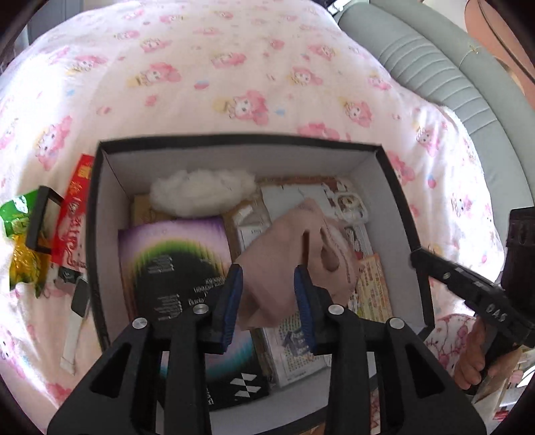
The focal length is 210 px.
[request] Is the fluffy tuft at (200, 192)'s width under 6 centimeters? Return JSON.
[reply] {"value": true}
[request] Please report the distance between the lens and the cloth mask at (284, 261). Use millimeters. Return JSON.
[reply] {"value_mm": 146}
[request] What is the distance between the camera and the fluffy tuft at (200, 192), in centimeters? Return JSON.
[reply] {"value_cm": 16.5}
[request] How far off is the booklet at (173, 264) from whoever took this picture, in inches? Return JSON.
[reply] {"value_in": 5.7}
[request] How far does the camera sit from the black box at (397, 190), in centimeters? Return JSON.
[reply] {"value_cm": 19.1}
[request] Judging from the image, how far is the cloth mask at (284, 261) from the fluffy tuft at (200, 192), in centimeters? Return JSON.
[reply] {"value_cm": 8.8}
